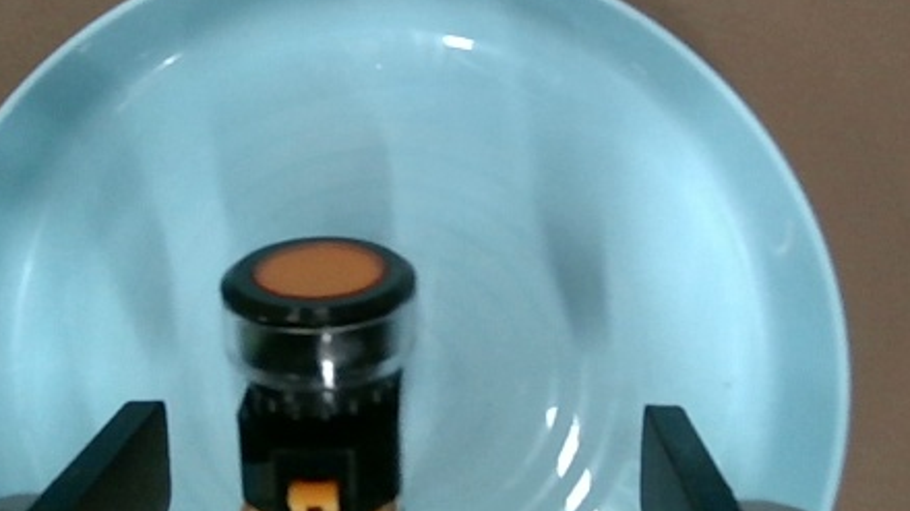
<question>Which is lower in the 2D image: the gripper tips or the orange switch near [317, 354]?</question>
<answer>the gripper tips</answer>
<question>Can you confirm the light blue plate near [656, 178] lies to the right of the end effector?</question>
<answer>yes</answer>
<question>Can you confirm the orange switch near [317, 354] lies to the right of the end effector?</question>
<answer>no</answer>
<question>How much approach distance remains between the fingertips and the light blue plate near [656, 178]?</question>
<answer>0.007m</answer>
